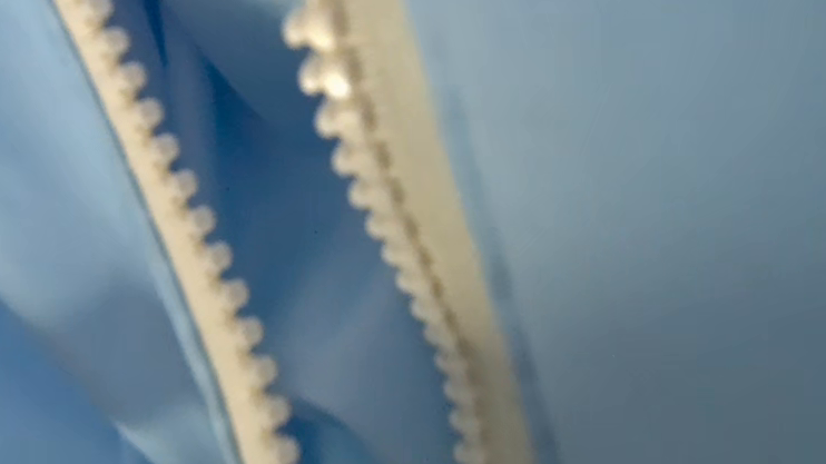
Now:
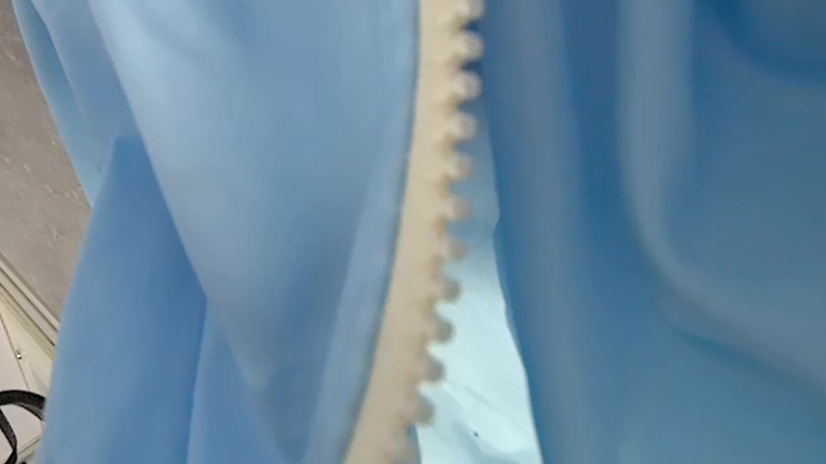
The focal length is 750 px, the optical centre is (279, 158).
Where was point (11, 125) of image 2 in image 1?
out of view
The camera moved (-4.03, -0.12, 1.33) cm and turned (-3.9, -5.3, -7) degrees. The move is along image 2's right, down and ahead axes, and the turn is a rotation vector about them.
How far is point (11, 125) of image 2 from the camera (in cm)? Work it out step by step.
Same point in image 1: out of view, so can't triangulate
Depth by eye ≈ 48.2 cm
